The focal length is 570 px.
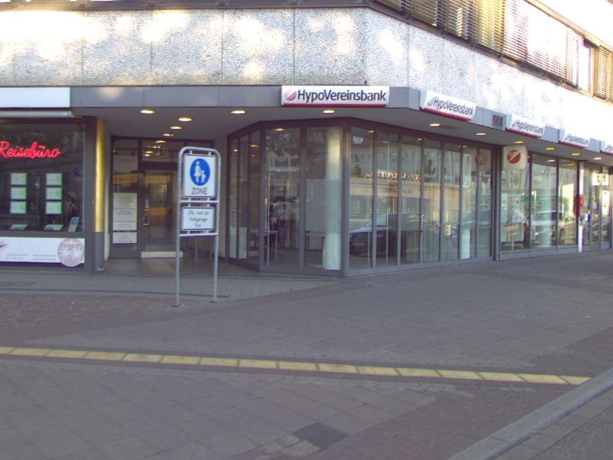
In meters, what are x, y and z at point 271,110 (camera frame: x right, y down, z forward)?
(-0.67, -2.16, 10.73)

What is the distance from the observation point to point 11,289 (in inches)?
333

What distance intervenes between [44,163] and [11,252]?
32.9 feet

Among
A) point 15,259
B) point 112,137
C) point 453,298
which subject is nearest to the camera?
point 453,298

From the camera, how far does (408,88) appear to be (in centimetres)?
1006

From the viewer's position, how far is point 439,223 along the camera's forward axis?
1449 centimetres

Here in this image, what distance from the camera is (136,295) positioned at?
329 inches

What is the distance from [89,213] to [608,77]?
59.7 feet

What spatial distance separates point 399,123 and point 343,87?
299 cm

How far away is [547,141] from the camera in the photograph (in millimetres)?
16166

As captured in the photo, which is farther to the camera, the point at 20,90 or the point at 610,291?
the point at 610,291

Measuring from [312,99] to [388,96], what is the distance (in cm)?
126

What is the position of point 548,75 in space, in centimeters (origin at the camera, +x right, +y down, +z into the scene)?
(658, -414, 1690)

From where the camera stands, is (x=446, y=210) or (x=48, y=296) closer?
(x=48, y=296)

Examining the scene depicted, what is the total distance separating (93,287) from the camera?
8893 mm

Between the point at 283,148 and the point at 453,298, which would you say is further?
the point at 283,148

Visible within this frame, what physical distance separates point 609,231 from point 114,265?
19390 millimetres

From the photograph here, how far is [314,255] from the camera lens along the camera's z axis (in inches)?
614

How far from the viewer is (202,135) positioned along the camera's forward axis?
14.2m

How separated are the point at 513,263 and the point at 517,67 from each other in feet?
15.6

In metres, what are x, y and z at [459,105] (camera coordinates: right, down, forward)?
(2.79, -2.23, 11.13)

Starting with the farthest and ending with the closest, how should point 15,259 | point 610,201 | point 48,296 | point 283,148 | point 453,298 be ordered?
point 610,201 → point 283,148 → point 15,259 → point 453,298 → point 48,296

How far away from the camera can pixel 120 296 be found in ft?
27.0
